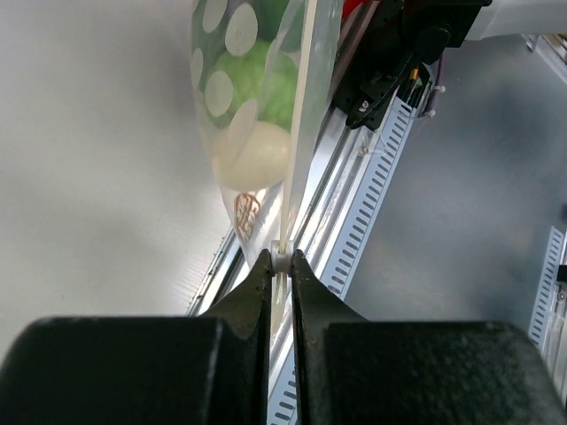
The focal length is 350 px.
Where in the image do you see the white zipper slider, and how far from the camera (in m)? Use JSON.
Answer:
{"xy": [281, 260], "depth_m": 0.133}

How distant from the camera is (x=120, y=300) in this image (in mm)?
306

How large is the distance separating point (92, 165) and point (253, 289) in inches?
10.75

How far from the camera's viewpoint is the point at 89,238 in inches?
11.84

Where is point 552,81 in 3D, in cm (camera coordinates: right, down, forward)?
(49.1, -24.8, 63.3)

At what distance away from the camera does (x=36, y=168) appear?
28.9cm

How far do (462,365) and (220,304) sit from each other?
6.7 cm

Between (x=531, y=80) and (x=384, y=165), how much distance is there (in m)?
0.388

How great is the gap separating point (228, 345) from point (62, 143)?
0.328 meters

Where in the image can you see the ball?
(252, 158)

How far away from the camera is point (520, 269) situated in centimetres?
54.0

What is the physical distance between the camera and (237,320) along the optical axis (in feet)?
0.250

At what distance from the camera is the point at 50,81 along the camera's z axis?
0.984ft

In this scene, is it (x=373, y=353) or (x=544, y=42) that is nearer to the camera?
(x=373, y=353)

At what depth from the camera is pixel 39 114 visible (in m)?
0.294

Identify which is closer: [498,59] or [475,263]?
[475,263]

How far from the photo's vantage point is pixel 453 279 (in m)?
0.478

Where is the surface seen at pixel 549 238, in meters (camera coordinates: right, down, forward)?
(0.446, 0.039, 0.580)

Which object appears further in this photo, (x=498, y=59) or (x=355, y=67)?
(x=498, y=59)
